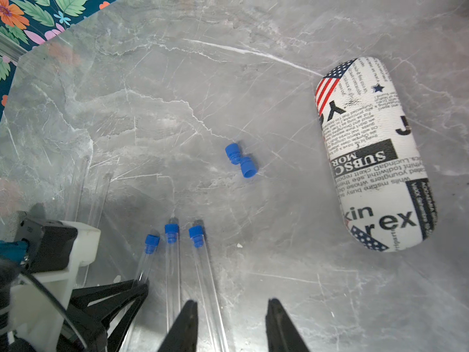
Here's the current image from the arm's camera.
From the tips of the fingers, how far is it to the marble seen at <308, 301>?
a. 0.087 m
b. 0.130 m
b
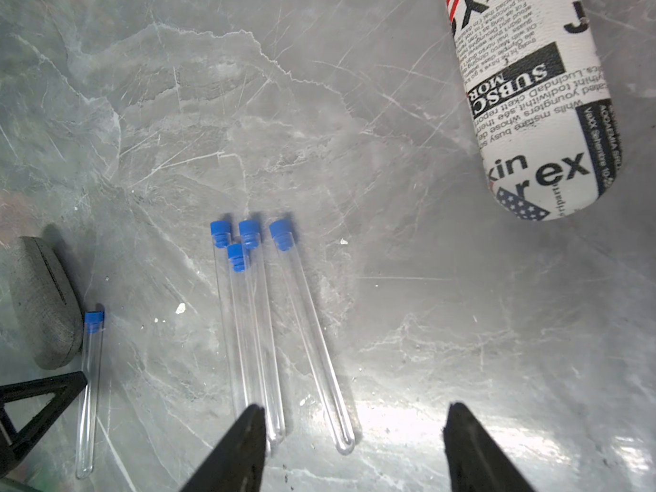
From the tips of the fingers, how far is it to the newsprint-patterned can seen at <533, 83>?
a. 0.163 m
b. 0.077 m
a
